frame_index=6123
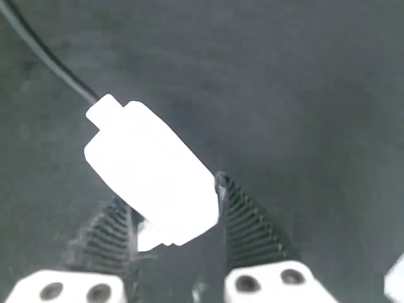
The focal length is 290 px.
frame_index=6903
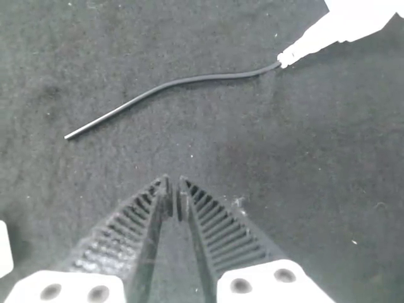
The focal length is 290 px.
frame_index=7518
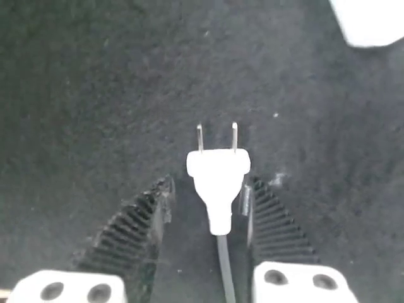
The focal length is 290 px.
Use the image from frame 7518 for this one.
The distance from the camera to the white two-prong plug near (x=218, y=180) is 111 mm.
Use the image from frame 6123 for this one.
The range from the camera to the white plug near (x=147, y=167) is 120 mm.
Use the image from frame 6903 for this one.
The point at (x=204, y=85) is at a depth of 160 mm.
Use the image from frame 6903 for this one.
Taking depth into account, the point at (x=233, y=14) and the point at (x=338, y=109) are 78 mm apart.
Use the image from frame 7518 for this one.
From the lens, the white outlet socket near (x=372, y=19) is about 88 mm away.
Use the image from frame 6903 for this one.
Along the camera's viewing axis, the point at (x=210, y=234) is 97 mm out.
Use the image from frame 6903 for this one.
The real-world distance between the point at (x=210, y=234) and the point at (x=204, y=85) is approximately 90 mm.
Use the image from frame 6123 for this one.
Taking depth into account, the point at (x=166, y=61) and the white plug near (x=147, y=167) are 49 mm apart.
